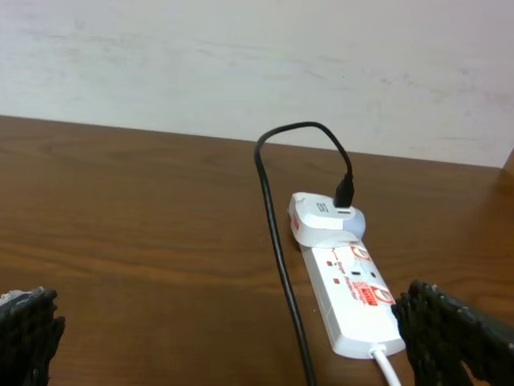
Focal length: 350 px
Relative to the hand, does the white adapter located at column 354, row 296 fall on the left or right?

right

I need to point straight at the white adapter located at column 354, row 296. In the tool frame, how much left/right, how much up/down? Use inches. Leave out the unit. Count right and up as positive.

4.6, -5.3

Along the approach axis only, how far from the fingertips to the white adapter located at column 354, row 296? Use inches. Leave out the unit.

6.4

